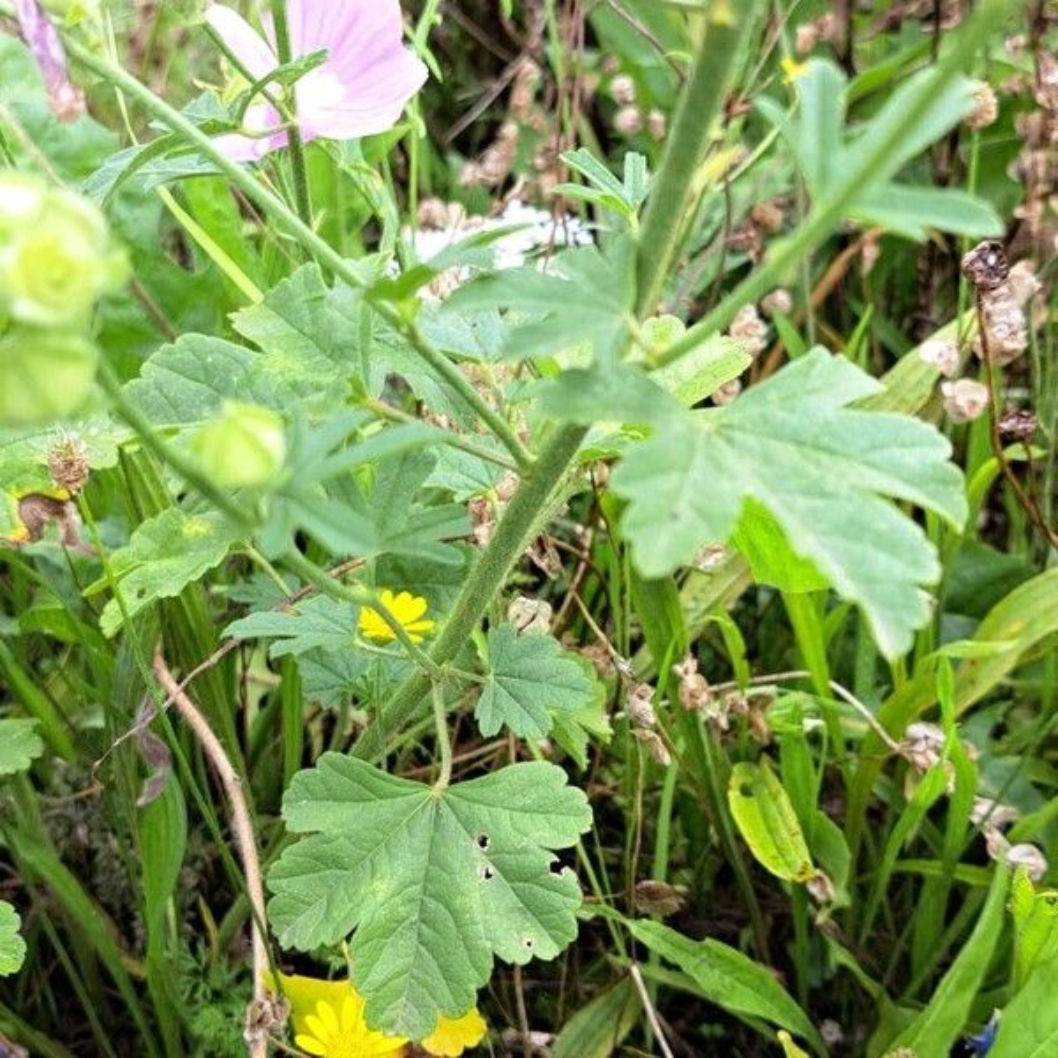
- the yellow flower near (x=401, y=612) camera depth: 55.5 centimeters
- the hairy green stem near (x=298, y=235) camera depth: 41.9 centimeters
- the spot at (x=205, y=193) vs the green seed pod near (x=242, y=447) depth delta: 32.4 centimeters
- distance from the yellow flower near (x=401, y=612) to the hairy green stem near (x=298, y=235): 15.6 centimeters
- est. distance the palmate leaf near (x=801, y=487) to the green seed pod near (x=242, y=447): 9.2 centimeters
- Euclidean the spot at (x=205, y=193)–the spot at (x=81, y=457): 19.6 centimeters
- more remote of the palmate leaf near (x=801, y=487) and the spot at (x=630, y=600): the spot at (x=630, y=600)
- estimated depth of the spot at (x=81, y=457): 51.4 centimeters
